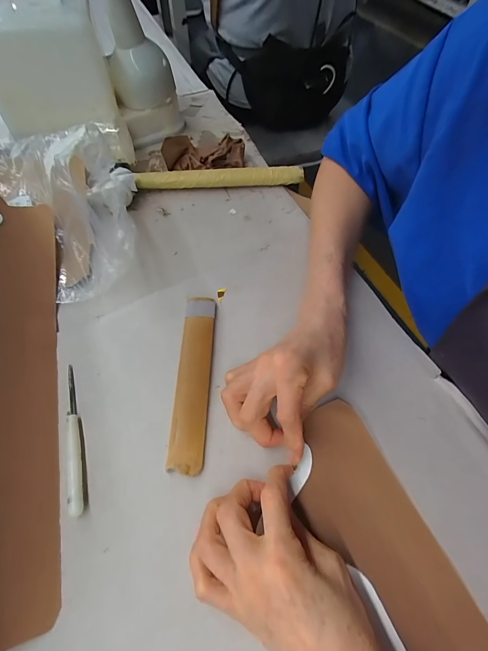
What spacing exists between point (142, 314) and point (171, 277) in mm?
53

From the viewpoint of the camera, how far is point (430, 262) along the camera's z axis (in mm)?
272

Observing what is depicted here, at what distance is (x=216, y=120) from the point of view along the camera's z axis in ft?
1.866

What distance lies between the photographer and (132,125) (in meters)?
0.496

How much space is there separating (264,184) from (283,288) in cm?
18.9

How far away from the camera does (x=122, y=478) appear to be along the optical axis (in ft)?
0.920

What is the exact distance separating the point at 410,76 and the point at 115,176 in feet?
1.128

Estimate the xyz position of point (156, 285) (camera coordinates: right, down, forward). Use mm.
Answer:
(-97, -44, 366)

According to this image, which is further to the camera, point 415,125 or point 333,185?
point 333,185

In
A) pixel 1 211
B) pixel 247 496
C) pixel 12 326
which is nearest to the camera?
pixel 247 496

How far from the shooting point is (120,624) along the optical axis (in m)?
0.224

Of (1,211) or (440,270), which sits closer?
(440,270)

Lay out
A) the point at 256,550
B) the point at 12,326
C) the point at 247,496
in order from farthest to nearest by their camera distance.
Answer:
the point at 12,326, the point at 247,496, the point at 256,550

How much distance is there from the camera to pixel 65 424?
0.942 ft

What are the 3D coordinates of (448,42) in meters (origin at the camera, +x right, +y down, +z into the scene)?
(0.136, -0.188, 0.218)

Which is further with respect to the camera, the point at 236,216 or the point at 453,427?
the point at 236,216

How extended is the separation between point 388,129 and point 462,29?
75 millimetres

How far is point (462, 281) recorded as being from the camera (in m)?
0.252

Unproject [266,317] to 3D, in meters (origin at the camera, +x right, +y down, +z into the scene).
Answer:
(0.024, -0.009, 0.355)

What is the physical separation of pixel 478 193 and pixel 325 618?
280mm

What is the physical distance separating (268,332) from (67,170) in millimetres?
231

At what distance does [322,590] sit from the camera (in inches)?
7.53

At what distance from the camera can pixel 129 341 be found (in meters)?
0.344
